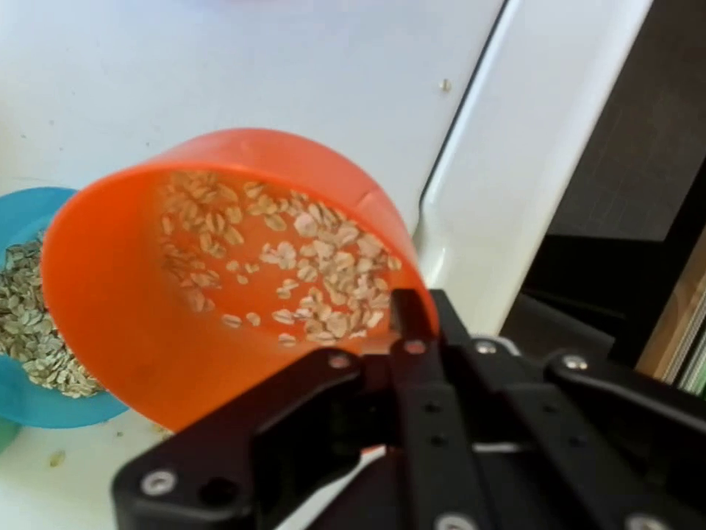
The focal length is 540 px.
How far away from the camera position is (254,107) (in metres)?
0.309

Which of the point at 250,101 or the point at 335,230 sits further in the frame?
the point at 250,101

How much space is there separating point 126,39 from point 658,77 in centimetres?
135.4

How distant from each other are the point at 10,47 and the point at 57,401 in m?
0.193

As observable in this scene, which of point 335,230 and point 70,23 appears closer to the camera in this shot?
point 335,230

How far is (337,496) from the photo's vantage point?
0.086m

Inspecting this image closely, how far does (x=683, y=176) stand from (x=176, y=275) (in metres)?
1.462

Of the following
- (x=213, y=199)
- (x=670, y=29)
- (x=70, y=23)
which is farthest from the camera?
(x=670, y=29)

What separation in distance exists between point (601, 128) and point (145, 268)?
1.329 meters

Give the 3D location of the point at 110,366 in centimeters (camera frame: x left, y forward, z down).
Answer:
(8.0, 17.2, 3.3)

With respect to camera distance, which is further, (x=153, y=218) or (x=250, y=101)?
(x=250, y=101)

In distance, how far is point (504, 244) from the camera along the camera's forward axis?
1.138ft

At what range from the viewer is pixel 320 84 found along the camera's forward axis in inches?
12.40

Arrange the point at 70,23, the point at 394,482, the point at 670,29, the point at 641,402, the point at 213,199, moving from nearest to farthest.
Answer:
1. the point at 394,482
2. the point at 641,402
3. the point at 213,199
4. the point at 70,23
5. the point at 670,29

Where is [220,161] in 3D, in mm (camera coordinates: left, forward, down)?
(30, 122, -24)

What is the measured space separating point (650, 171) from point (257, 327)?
1.379 metres

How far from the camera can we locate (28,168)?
288 millimetres

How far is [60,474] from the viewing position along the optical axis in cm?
30.6

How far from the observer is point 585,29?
34.3 cm

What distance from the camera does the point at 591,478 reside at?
8.0 cm

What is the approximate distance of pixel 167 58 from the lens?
0.297m

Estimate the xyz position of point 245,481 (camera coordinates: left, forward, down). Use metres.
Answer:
(0.017, 0.086, 0.035)
